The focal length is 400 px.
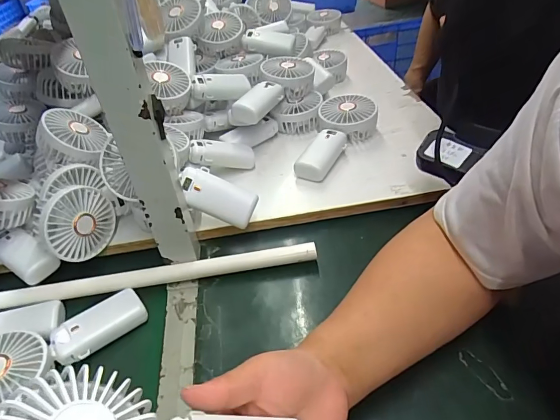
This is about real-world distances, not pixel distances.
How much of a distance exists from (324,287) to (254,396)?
0.611ft

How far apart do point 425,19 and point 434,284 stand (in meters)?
0.759

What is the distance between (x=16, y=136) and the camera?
58.9 centimetres

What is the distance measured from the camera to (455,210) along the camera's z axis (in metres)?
0.361

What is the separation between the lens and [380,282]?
0.357 m

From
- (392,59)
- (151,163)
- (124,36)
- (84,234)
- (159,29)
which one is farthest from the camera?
(392,59)

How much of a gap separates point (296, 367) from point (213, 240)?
0.247 m

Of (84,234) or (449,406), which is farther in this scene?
(84,234)

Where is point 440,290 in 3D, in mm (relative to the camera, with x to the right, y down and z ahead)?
(130, 66, 336)

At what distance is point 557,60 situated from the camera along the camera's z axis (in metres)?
0.257

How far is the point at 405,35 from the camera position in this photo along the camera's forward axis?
1.644 metres

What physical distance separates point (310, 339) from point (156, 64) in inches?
17.80

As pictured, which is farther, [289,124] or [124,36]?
[289,124]

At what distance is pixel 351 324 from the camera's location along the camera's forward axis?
32.7 cm

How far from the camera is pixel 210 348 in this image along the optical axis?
387 mm

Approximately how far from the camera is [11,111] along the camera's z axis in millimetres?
589

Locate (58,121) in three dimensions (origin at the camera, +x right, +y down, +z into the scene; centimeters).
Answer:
(-28.6, -11.3, 48.8)

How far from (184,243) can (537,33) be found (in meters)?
0.421

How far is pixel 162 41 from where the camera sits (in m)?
0.649

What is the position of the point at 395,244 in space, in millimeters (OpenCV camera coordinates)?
(111, 33, 396)

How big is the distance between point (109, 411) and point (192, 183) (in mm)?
279

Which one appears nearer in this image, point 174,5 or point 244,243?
point 244,243

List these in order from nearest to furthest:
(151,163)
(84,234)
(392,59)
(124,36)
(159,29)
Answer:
(124,36) < (159,29) < (151,163) < (84,234) < (392,59)
